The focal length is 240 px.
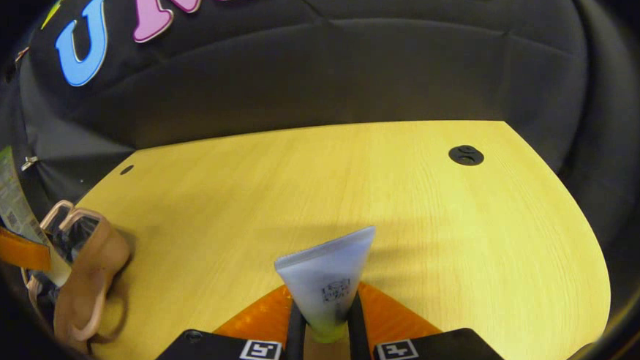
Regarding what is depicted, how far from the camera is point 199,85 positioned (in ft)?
1.314

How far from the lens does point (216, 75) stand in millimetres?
378

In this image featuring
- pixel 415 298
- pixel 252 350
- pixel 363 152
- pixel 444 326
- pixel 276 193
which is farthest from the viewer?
pixel 363 152

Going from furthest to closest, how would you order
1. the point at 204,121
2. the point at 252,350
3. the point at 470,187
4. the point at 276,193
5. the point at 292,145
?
the point at 204,121
the point at 292,145
the point at 276,193
the point at 470,187
the point at 252,350

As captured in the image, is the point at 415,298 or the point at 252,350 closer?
the point at 252,350

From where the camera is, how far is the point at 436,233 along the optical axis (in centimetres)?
20.9

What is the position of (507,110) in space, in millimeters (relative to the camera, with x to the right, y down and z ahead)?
(385, -162, 345)

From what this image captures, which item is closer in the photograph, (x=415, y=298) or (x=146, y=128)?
(x=415, y=298)

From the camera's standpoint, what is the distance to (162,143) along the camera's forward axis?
56.5 centimetres

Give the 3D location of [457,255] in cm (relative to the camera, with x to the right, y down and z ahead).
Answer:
(12.9, 8.1, 18.1)

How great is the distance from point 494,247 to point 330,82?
0.374m

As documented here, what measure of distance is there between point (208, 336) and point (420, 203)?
24.7 centimetres

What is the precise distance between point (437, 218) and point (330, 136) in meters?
0.266

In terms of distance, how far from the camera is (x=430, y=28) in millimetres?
264

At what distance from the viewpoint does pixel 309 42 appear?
1.039 feet

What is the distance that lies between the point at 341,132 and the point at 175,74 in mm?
379

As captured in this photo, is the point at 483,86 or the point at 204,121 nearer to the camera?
the point at 483,86

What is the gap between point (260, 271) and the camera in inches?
8.43

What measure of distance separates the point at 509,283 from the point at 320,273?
190 millimetres

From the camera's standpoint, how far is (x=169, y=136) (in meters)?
0.538

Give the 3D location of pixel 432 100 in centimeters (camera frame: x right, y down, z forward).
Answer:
(20.9, -16.8, 37.6)

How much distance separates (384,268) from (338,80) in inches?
13.48

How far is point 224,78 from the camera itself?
0.386 meters
